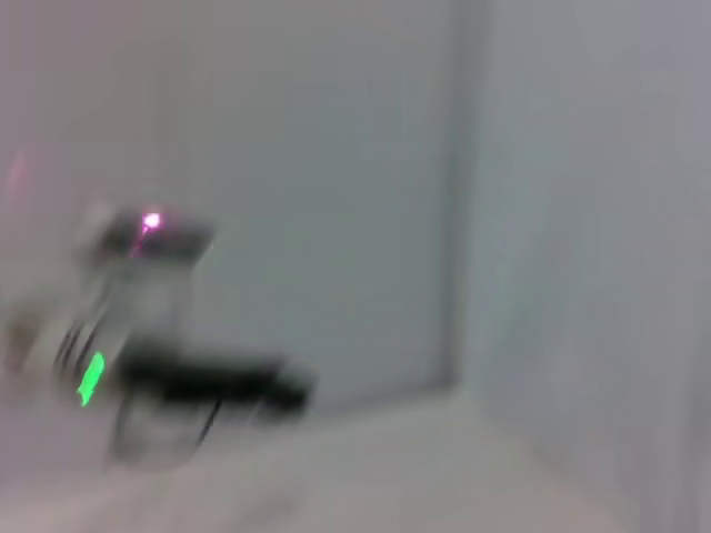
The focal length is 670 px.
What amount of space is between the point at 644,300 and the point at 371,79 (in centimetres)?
40.0

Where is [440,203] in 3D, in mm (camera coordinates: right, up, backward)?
(99, 84, -856)

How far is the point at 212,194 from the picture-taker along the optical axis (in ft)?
2.42

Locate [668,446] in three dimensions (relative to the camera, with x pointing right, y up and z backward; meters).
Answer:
(0.257, -0.150, -0.573)

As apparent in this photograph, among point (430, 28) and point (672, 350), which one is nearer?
point (672, 350)

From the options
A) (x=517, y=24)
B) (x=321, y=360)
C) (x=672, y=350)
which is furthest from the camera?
(x=321, y=360)

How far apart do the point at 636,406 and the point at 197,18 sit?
1.869 ft

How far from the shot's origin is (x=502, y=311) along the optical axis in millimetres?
750

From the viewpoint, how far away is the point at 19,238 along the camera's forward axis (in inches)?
26.33

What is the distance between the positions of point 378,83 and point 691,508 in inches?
21.24

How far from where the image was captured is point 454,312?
2.748 ft

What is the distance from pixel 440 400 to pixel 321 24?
1.621 ft

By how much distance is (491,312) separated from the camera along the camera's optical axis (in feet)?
2.52

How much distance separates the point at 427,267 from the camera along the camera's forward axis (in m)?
0.87

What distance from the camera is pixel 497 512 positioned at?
2.215 feet

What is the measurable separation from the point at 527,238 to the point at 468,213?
0.336 feet

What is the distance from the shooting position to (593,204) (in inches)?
24.04

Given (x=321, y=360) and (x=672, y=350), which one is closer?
(x=672, y=350)

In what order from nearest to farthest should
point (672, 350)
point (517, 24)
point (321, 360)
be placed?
point (672, 350)
point (517, 24)
point (321, 360)

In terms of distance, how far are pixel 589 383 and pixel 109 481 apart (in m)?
0.52

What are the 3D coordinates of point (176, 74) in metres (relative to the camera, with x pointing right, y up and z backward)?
(-0.194, 0.202, -0.703)

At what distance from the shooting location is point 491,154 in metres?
0.73

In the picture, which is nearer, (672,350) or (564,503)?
(672,350)
